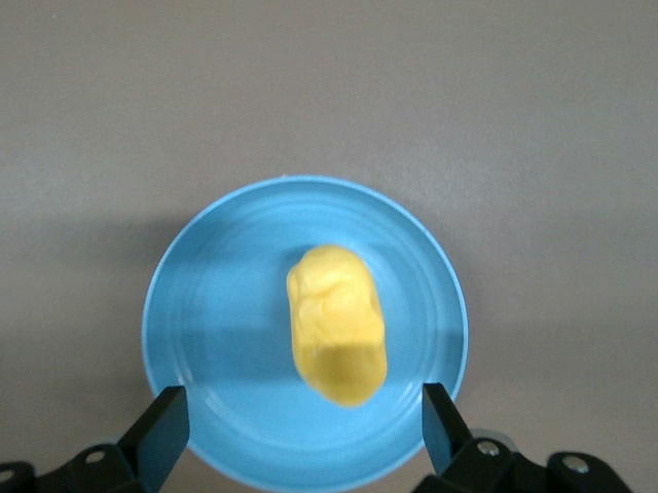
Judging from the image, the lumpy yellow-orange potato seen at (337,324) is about 9.0 centimeters long.
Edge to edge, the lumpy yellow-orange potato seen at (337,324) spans 5.1 centimeters.
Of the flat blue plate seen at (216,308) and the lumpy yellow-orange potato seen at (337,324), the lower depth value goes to the lumpy yellow-orange potato.
